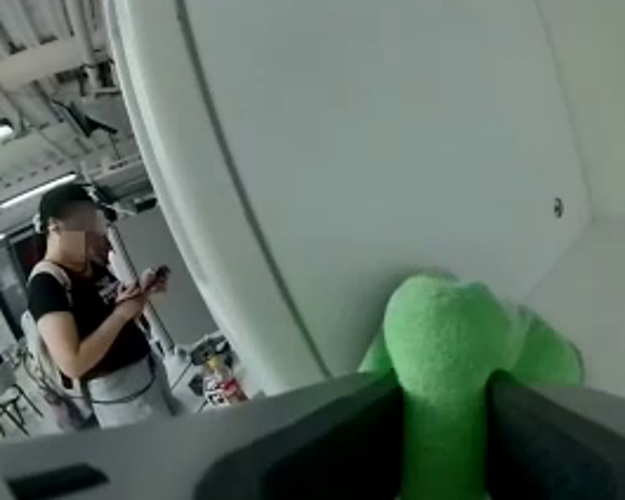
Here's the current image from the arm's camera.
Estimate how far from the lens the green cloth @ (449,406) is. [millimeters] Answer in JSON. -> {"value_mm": 93}
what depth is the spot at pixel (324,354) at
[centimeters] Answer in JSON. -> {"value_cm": 13.2}
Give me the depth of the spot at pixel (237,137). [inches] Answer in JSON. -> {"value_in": 4.6}
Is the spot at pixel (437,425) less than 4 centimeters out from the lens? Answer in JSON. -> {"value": false}
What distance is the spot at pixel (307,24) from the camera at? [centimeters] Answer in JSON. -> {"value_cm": 12.1}
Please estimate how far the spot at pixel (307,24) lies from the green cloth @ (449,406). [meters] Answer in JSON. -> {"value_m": 0.138}
